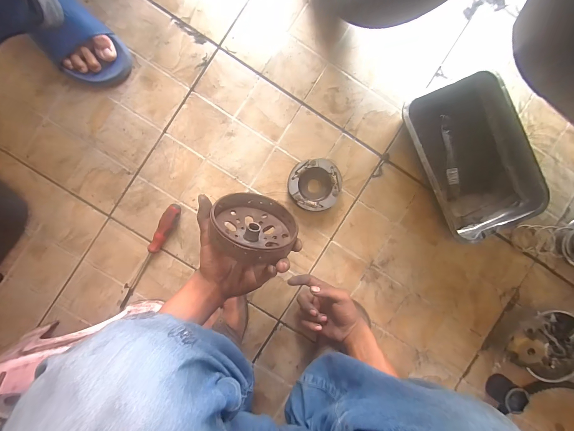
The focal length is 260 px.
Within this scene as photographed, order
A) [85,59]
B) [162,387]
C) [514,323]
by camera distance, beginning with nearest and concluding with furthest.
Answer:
[162,387], [85,59], [514,323]

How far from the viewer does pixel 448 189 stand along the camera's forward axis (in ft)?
1.78

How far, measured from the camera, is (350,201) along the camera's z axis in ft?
1.79

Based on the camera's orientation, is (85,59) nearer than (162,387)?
No

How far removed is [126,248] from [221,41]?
0.46m

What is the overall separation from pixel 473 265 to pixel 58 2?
894mm

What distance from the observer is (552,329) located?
54.4 centimetres

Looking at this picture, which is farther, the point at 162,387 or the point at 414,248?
the point at 414,248

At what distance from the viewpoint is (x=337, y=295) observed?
455 millimetres

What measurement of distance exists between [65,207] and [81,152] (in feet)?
0.37

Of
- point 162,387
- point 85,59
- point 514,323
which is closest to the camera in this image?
point 162,387

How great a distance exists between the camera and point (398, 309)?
22.00 inches

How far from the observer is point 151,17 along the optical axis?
519mm

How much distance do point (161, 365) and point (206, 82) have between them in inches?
20.55

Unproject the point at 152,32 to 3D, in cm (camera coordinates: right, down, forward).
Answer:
(-26.7, -36.5, 51.9)

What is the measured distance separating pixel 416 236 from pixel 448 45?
0.41m

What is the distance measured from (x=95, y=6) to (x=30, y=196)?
0.39 m

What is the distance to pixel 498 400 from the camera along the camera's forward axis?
0.55 metres

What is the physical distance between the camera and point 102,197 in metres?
0.52

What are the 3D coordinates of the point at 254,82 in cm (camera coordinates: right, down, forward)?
(-6.6, -27.0, 53.2)

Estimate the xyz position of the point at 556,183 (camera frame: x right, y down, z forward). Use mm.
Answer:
(596, -70, 578)

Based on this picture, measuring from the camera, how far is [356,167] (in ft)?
1.80
